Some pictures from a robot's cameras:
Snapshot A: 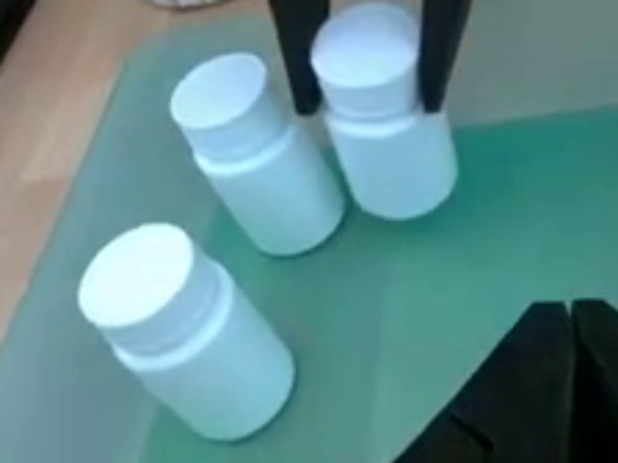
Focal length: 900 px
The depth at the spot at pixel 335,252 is 336 millimeters.
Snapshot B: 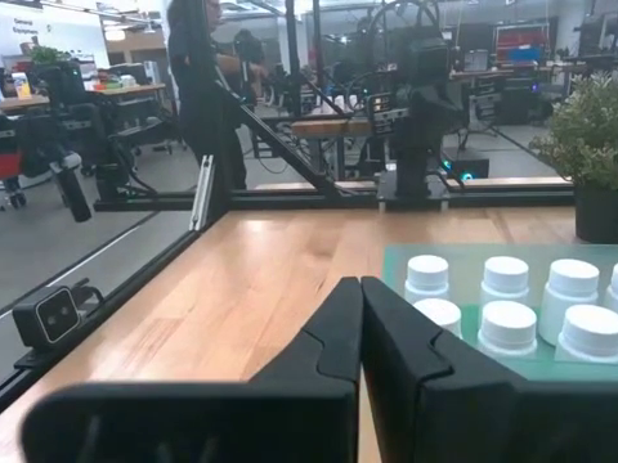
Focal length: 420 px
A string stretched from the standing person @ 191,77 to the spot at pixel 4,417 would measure 579 millimeters.
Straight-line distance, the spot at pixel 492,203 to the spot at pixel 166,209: 611 millimeters.
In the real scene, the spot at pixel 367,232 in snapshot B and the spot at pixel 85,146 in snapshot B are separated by 531 millimeters, point to point.
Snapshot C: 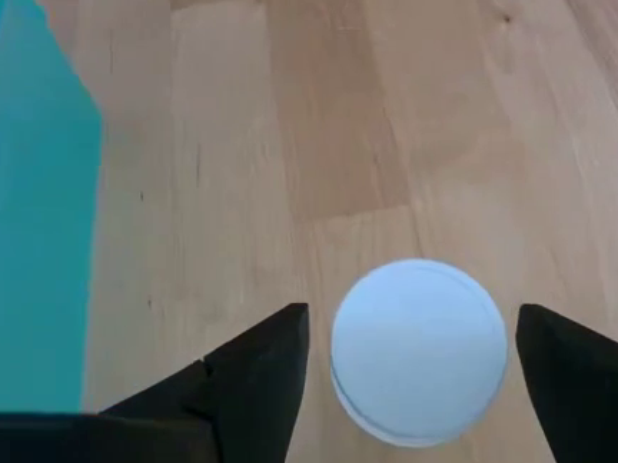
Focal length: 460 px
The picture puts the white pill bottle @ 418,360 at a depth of 90 millimeters.
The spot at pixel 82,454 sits 38 millimeters from the camera.
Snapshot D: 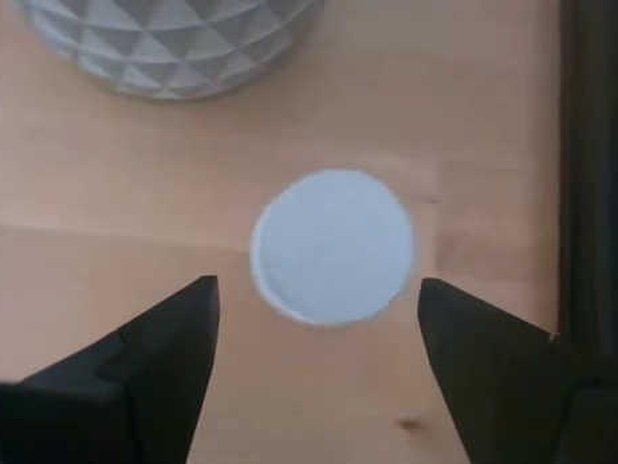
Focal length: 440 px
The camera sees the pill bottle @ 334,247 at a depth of 99 millimeters.
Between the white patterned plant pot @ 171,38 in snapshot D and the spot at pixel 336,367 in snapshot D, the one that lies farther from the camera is the spot at pixel 336,367 in snapshot D.
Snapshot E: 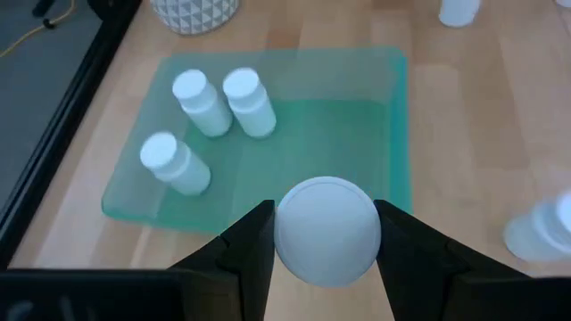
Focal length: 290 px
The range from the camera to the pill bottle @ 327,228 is 94 millimeters.
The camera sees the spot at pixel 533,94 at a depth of 293 millimeters.
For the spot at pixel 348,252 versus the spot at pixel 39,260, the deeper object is the spot at pixel 39,260.
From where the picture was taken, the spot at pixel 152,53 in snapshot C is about 232 millimeters away.
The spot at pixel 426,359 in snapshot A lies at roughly 292 millimeters from the camera.
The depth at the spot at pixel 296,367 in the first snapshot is 311 millimeters.
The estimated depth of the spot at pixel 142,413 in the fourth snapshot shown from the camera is 59 millimeters.
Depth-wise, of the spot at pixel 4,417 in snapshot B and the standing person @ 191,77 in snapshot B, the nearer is the spot at pixel 4,417 in snapshot B.
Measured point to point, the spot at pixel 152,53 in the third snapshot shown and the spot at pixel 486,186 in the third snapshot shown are 168 millimeters apart.
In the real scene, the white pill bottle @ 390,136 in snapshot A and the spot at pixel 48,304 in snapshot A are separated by 114 millimeters, point to point.
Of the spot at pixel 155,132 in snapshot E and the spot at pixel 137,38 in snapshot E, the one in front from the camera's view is the spot at pixel 155,132 in snapshot E.
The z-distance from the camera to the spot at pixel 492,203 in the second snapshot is 717 millimeters.
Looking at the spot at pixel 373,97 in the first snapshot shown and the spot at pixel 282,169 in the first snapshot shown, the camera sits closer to the spot at pixel 373,97 in the first snapshot shown.
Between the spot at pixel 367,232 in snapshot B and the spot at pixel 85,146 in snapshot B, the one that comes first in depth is the spot at pixel 367,232 in snapshot B.
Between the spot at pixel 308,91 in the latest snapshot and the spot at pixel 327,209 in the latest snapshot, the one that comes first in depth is the spot at pixel 327,209 in the latest snapshot.
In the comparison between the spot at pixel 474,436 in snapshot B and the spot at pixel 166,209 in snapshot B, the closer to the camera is the spot at pixel 474,436 in snapshot B.
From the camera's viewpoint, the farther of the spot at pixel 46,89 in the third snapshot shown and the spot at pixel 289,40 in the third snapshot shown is the spot at pixel 289,40 in the third snapshot shown.
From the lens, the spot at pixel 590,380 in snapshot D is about 63 millimeters away.
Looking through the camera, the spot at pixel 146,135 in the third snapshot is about 212 millimeters away.
